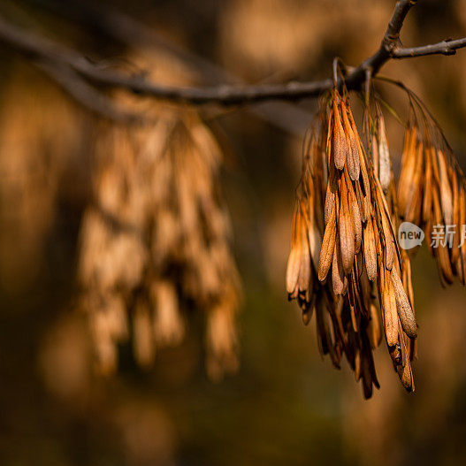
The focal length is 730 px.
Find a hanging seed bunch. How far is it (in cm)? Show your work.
Pixel: (350, 245)
Endpoints: (332, 91), (369, 396)
Size in pixels = √((369 − 332)² + (396 − 91)²) = 307 px
Physical size ≈ 14.0 cm
Distance = focal length × physical size / size in pixels = 730 × 14.0 / 307 = 33.3 cm
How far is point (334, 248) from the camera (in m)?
0.328
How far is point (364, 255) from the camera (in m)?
0.325
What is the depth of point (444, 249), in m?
0.374
